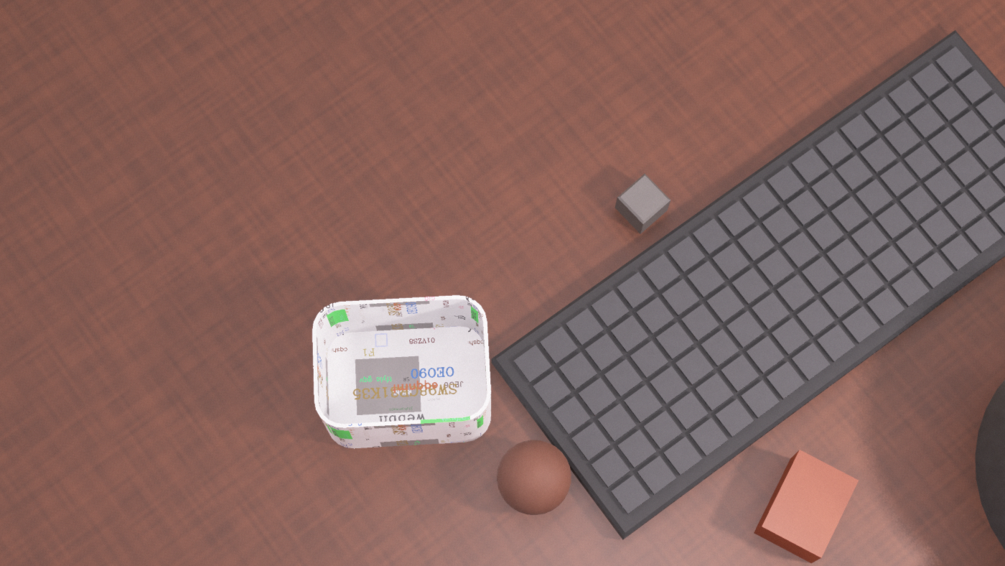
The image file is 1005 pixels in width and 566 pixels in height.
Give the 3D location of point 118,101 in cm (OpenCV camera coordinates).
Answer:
(-23.9, -11.3, 103.2)

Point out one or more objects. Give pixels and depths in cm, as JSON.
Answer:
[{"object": "block", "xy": [806, 506], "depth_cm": 93.6}, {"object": "cube", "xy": [642, 203], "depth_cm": 99.2}]

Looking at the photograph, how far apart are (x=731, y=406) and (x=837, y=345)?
7.4cm

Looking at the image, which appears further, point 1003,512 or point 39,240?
point 39,240

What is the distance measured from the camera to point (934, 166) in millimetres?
1005

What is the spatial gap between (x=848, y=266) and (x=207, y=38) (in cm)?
42.2

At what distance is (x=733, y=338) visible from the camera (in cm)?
97.9

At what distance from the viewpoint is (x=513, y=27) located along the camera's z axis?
41.20 inches

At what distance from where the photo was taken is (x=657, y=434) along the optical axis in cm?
96.1

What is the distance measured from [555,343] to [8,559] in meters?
0.341

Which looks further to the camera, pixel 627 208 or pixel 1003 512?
pixel 627 208

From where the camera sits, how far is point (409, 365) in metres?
0.985

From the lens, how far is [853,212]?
39.25 inches

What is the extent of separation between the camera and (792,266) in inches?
39.01

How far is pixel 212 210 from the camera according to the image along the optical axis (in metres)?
1.013

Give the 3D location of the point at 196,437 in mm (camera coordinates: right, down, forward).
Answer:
(-181, 91, 976)

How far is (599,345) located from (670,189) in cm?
11.4
